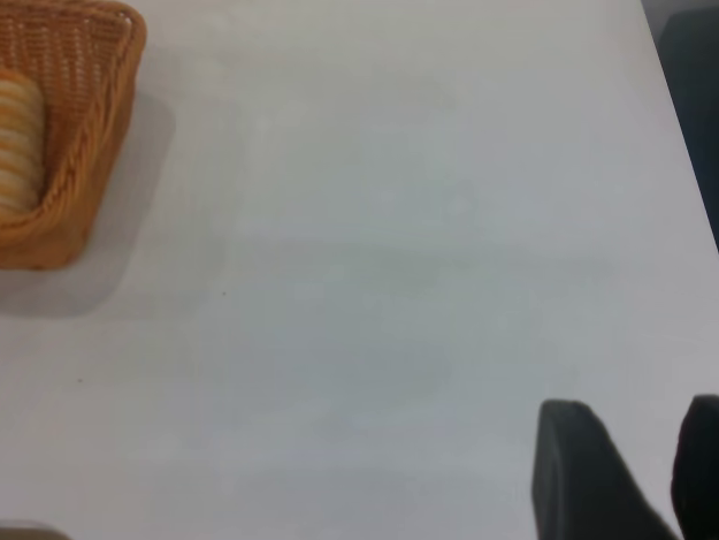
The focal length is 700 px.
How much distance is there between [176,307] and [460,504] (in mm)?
223

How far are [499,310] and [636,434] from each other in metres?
0.117

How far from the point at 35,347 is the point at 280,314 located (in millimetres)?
157

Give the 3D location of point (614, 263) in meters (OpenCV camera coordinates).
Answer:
(0.187, -0.005, 0.517)

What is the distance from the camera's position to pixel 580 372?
18.45 inches

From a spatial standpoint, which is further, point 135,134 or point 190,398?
point 135,134

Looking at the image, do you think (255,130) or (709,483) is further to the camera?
(255,130)

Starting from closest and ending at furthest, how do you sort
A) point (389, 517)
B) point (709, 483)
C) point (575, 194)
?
point (709, 483) → point (389, 517) → point (575, 194)

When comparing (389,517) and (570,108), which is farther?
(570,108)

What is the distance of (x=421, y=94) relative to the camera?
0.594 m

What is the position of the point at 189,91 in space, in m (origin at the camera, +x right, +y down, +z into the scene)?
(-0.139, -0.146, 0.577)

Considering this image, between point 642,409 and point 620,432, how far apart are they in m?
0.024

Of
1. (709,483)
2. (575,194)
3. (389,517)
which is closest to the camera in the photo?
(709,483)

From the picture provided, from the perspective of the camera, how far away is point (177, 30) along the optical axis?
2.012 feet

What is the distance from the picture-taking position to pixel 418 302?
0.489 meters

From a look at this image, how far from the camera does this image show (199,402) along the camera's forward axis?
439mm

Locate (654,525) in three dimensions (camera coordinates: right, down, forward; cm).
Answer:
(3.6, 3.1, 8.7)

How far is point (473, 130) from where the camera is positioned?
1.894ft

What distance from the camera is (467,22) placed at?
64.6 centimetres

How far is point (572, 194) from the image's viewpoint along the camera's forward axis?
1.801 ft

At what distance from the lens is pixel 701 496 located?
0.120 meters

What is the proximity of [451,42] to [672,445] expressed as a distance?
38.2 cm

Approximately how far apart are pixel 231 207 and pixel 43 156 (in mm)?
140
